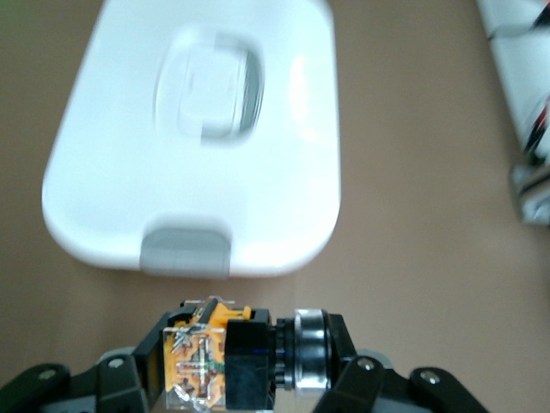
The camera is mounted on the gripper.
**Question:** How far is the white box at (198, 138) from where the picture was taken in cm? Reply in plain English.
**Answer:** I'd estimate 28.3 cm.

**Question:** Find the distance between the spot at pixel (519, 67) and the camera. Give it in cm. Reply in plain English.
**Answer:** I'd estimate 59.6 cm.

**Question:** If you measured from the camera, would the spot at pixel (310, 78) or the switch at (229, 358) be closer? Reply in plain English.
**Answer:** The switch at (229, 358) is nearer the lens.

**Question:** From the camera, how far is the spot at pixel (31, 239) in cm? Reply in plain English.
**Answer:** Looks like 38.4 cm.

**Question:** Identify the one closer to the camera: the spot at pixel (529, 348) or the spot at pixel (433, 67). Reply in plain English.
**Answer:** Closer: the spot at pixel (529, 348)

